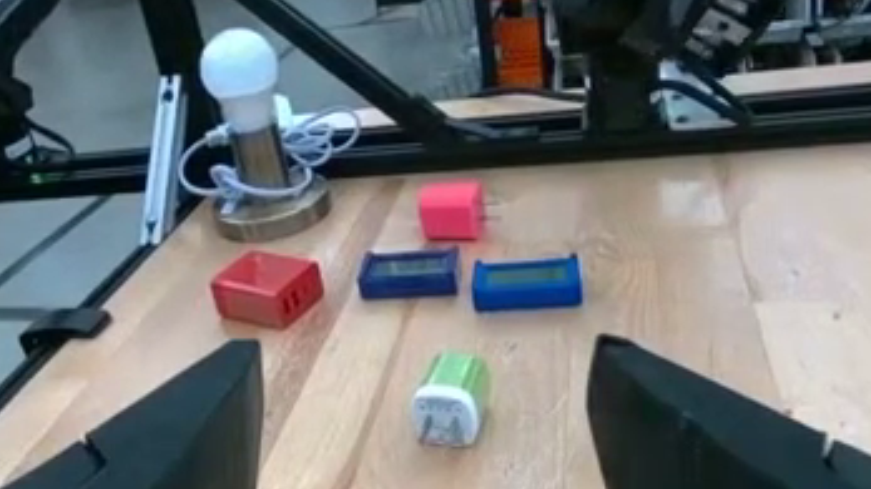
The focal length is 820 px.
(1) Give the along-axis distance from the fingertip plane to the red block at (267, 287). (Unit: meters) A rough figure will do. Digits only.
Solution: 0.36
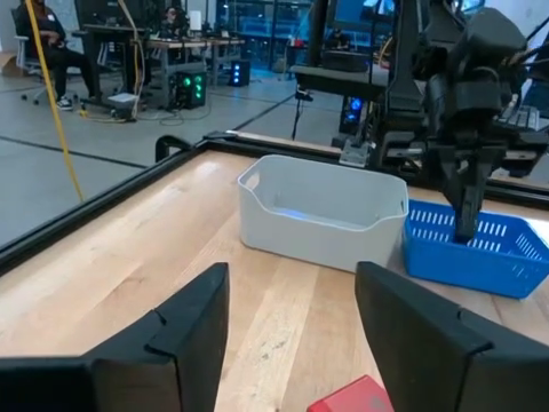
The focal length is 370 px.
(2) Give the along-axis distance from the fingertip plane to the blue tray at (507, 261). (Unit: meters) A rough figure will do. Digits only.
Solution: 0.24
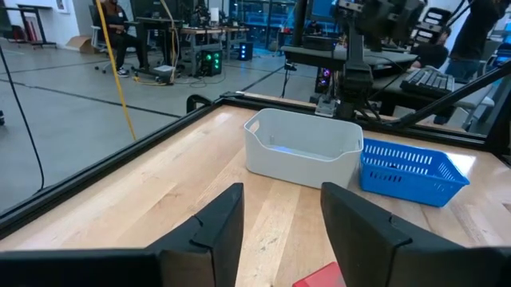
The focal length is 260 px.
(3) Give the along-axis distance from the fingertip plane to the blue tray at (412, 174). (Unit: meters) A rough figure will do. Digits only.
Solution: 0.25
